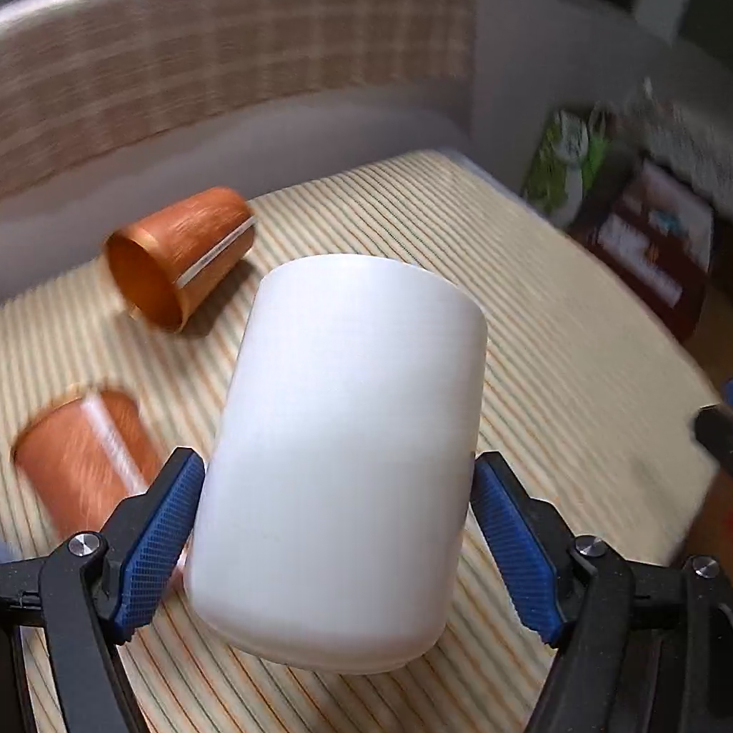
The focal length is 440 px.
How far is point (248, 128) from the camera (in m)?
0.34
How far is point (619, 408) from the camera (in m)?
0.26
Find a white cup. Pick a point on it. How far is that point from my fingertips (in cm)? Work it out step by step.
Where the fingertips would meet: at (332, 458), depth ≈ 13.1 cm
White cup: at (337, 482), depth ≈ 8.2 cm
Forward = object depth − fingertip depth = 8.2 − 13.1 = -4.9 cm
Right of the fingertips ≈ 0.1 cm
Down from the fingertips ≈ -0.8 cm
Distance = √(forward² + right² + down²) = √((-4.9)² + 0.1² + (-0.8)²) = 5.0 cm
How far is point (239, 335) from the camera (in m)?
0.27
